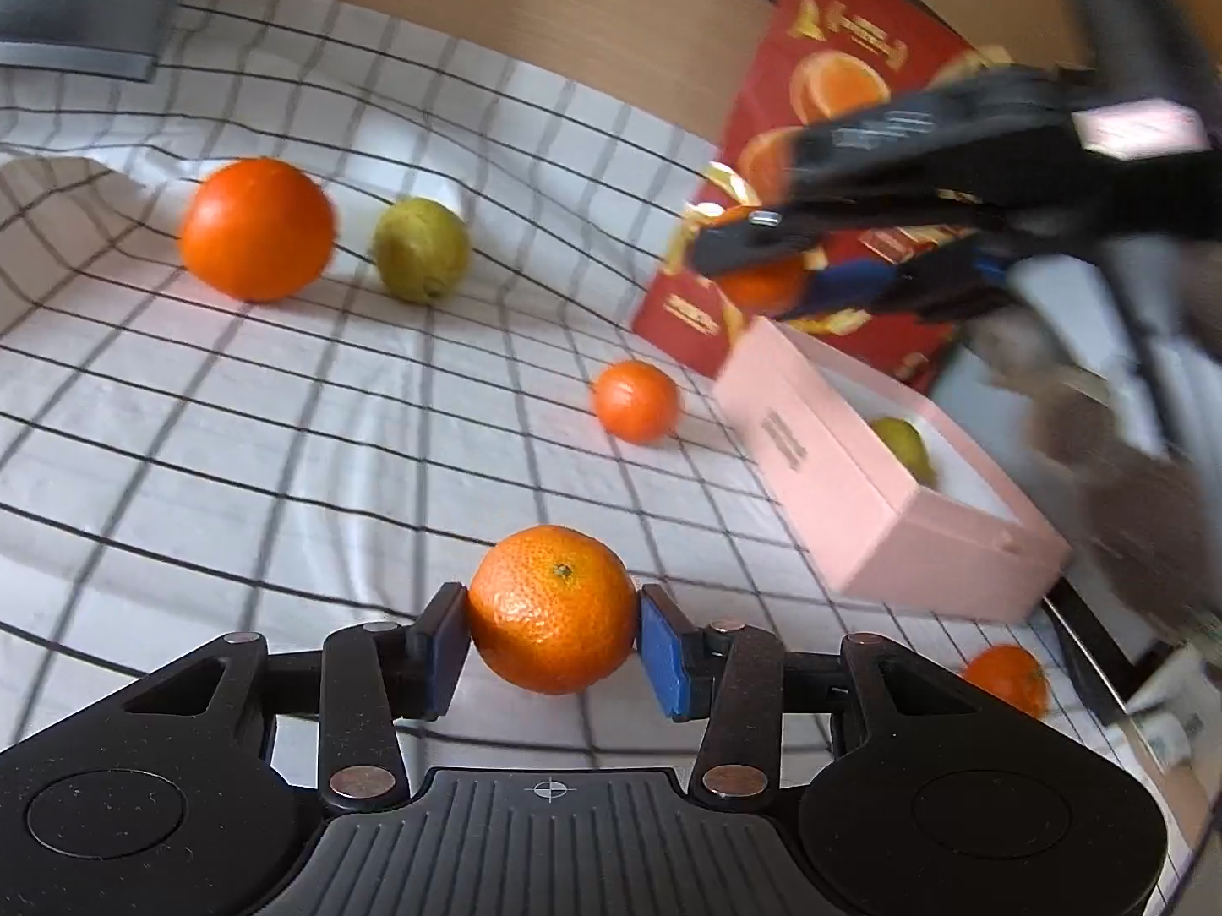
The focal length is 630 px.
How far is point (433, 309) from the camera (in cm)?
36.7
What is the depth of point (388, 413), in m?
0.255
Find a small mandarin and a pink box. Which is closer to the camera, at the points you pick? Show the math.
Small mandarin: pixel (635, 401), depth: about 30.3 cm
Pink box: pixel (868, 497), depth: about 26.9 cm
Comparison: 26.9 < 30.3
Closer to the camera: pink box
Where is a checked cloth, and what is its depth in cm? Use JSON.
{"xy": [124, 438], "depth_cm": 17.7}
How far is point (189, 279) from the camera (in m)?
0.279
